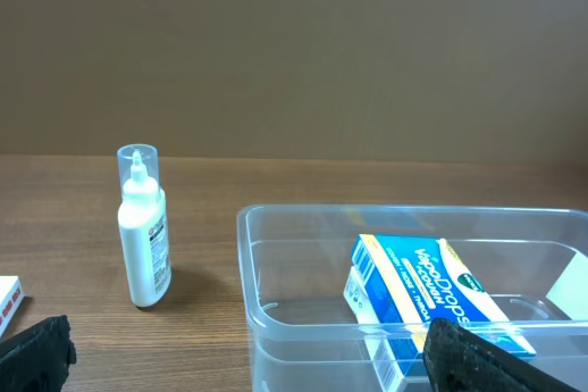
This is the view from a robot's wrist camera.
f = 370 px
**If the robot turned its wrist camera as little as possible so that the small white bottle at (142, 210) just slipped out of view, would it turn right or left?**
right

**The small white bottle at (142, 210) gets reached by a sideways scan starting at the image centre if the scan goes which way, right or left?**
left

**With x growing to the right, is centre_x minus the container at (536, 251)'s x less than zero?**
yes

